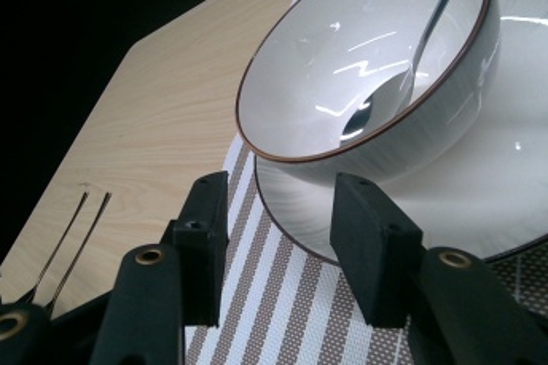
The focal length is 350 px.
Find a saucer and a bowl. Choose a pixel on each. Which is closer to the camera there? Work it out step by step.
Saucer: at (494, 198), depth ≈ 13.9 cm
Bowl: at (340, 43), depth ≈ 18.6 cm
Comparison: 13.9 < 18.6
Closer to the camera: saucer
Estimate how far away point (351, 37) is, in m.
0.183
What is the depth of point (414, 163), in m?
0.129
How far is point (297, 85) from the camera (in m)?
0.193
